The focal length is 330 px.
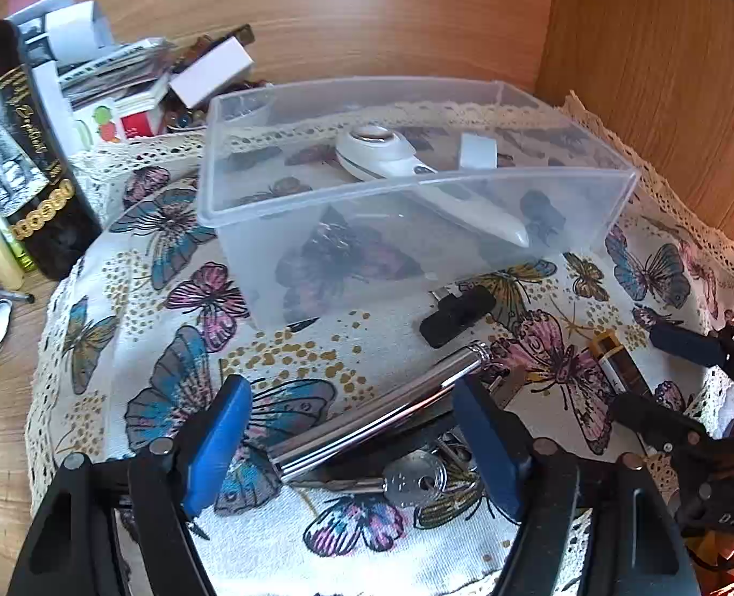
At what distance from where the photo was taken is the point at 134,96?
0.173m

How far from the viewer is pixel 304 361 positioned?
5.72 inches

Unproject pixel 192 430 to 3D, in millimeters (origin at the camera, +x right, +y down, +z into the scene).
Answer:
(-47, 36, 75)

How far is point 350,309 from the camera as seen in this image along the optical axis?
0.165m

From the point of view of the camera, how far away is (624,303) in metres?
0.180

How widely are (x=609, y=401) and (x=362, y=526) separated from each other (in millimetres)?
139

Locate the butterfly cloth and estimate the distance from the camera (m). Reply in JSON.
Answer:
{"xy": [179, 376], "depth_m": 0.134}

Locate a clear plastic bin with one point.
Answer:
[407,198]

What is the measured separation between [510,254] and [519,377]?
0.239ft

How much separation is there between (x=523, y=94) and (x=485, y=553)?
31.9 cm

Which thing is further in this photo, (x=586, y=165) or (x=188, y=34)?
(x=188, y=34)

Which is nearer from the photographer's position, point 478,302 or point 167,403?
point 167,403

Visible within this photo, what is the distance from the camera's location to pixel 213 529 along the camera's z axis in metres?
0.094

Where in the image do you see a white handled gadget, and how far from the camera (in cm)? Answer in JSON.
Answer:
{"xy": [384, 154], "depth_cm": 21.0}

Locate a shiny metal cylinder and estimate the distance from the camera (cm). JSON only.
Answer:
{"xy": [379, 409], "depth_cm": 12.7}

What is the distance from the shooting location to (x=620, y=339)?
0.161 m

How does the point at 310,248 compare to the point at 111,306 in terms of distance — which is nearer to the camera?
the point at 310,248

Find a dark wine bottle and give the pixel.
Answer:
(14, 151)

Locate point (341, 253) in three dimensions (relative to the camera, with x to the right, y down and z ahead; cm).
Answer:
(-1.0, -1.8, 13.1)

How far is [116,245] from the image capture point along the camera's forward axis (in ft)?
0.582

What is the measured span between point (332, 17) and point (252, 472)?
15.93 inches

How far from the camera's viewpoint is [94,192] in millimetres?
201
